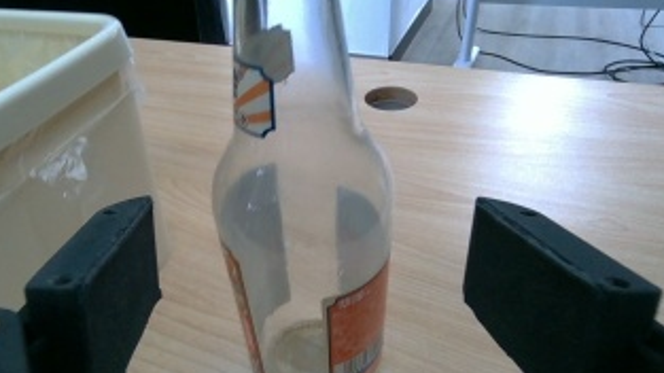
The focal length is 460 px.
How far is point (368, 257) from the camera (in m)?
0.147
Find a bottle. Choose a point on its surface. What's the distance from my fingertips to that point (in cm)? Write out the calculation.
Where the fingertips would meet: pixel (307, 225), depth ≈ 11.2 cm
Bottle: pixel (300, 183), depth ≈ 13.2 cm
Forward = object depth - fingertip depth = 13.2 - 11.2 = 2.0 cm
Right of the fingertips ≈ 0.0 cm
Down from the fingertips ≈ -1.1 cm
Straight-line distance = sqrt(forward^2 + right^2 + down^2) = sqrt(2.0^2 + 0.0^2 + (-1.1)^2) = 2.3 cm
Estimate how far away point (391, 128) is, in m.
0.402
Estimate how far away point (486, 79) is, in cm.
45.4
